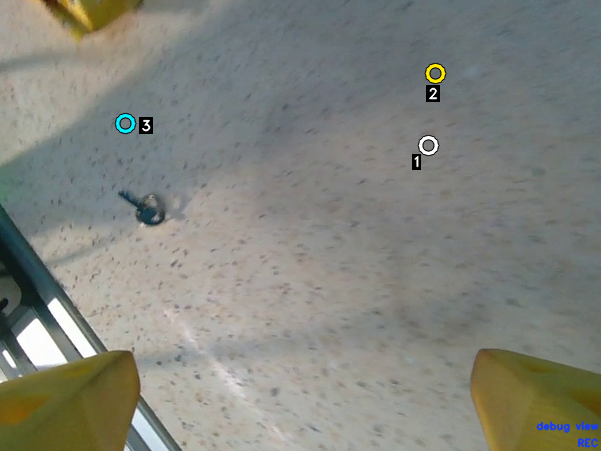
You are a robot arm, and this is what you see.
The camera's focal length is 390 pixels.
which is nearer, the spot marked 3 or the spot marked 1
the spot marked 1
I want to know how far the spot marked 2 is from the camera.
23.8 cm
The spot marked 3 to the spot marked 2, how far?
21.4 cm
